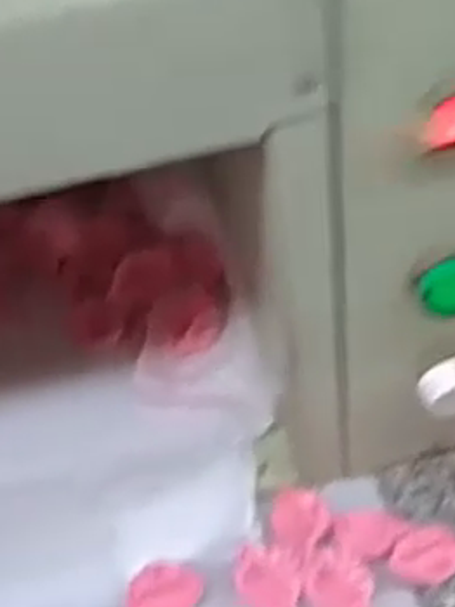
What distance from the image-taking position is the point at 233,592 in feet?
1.60

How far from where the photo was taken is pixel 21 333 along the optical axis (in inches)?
22.71

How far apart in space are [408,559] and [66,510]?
0.541 feet

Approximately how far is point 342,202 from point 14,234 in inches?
10.30

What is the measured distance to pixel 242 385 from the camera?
1.721 feet

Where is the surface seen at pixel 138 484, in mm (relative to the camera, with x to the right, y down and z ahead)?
(-43, 87, 528)

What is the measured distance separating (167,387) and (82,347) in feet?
0.22

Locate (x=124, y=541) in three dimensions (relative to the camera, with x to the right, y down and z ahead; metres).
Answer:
(-0.049, 0.112, 0.518)

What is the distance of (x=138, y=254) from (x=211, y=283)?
0.136 ft

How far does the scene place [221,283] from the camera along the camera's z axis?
1.822ft

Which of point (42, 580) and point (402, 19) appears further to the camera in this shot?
point (42, 580)

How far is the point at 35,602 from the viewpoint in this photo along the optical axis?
1.677 feet

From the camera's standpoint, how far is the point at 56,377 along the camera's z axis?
56.6 cm

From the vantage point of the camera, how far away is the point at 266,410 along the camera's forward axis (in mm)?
529

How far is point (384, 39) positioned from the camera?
33.4 cm

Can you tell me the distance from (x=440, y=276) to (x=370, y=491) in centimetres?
14.5

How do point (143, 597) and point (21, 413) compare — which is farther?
point (21, 413)

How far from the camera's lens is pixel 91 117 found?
321 millimetres

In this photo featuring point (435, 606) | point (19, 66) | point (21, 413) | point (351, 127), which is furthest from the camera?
point (21, 413)

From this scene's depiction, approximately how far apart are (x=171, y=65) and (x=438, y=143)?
0.10 meters

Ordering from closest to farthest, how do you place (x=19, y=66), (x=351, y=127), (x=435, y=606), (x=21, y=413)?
(x=19, y=66) < (x=351, y=127) < (x=435, y=606) < (x=21, y=413)

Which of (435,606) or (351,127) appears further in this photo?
(435,606)

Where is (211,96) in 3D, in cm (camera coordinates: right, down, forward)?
(-0.5, -6.3, 33.6)
